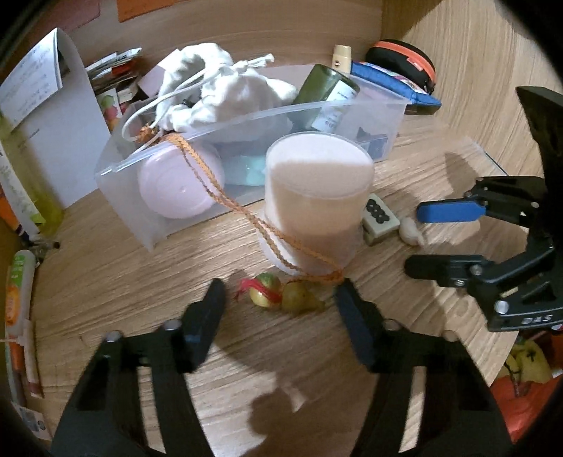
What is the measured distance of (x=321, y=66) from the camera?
0.410ft

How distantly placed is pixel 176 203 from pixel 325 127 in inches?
4.57

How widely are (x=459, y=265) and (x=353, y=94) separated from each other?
13.4cm

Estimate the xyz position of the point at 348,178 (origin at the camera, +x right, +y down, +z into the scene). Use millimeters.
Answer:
(29, -21, 89)

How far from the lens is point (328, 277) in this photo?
116 mm

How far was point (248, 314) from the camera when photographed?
117 millimetres

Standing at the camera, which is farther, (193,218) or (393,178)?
(393,178)

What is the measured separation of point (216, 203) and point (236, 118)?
68 mm

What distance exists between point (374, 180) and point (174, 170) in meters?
0.168

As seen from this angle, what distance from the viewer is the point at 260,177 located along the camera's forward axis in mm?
154

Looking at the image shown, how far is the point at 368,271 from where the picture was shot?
0.131 m

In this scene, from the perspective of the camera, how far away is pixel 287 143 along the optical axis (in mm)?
104

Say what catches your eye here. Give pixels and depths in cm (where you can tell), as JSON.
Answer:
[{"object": "orange cord", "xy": [225, 197]}, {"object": "mahjong tile", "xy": [380, 218], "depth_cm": 13.7}, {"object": "yellow-green charm", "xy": [281, 297], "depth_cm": 11.0}, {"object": "clear plastic box", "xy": [116, 176]}, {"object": "orange-black case", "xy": [404, 63], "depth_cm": 26.1}, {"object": "seashell", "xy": [410, 230], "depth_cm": 13.5}]

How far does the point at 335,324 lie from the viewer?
0.111 meters

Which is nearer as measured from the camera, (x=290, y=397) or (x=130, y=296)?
(x=290, y=397)

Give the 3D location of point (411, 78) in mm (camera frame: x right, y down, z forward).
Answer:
(239, -274, 271)

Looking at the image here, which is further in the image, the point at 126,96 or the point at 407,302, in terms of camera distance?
the point at 126,96

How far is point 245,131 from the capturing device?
0.117 m
